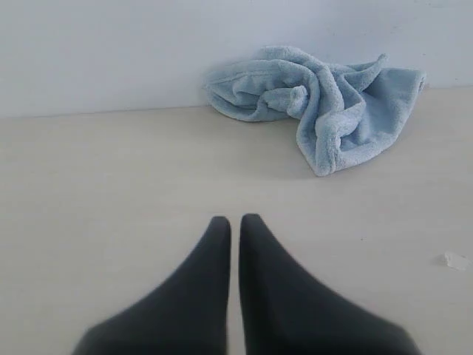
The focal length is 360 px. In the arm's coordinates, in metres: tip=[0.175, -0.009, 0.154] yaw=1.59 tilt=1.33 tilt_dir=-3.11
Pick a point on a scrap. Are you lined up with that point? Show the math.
Scrap: pixel (454, 259)
Going straight down, the gripper lands: below the picture
Error right in the picture ≈ 0.193 m
Error up in the picture ≈ 0.148 m
Picture right, in the arm's axes = (cos(yaw), sin(yaw)) = (cos(1.59), sin(1.59)) = (-0.019, 1.000)
Picture up, in the arm's axes = (-sin(yaw), cos(yaw)) = (-1.000, -0.019)
Move = error right · picture right + error up · picture up = 0.193 · (-0.019, 1.000) + 0.148 · (-1.000, -0.019) = (-0.152, 0.190) m
Goal = tip + move = (0.175, -0.009) + (-0.152, 0.190) = (0.023, 0.181) m
Distance to move = √((-0.152)² + 0.190²) = 0.243 m
Lined up (within 0.02 m)? 0.243 ≥ 0.02, so no
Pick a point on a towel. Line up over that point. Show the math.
Towel: pixel (325, 103)
Going straight down, the gripper lands: below the picture
Error right in the picture ≈ 0.111 m
Error up in the picture ≈ 0.356 m
Picture right, in the arm's axes = (cos(yaw), sin(yaw)) = (cos(1.59), sin(1.59)) = (-0.019, 1.000)
Picture up, in the arm's axes = (-sin(yaw), cos(yaw)) = (-1.000, -0.019)
Move = error right · picture right + error up · picture up = 0.111 · (-0.019, 1.000) + 0.356 · (-1.000, -0.019) = (-0.358, 0.104) m
Goal = tip + move = (0.175, -0.009) + (-0.358, 0.104) = (-0.183, 0.095) m
Distance to move = √((-0.358)² + 0.104²) = 0.373 m
Lined up already (within 0.02 m)? 0.373 ≥ 0.02, so no
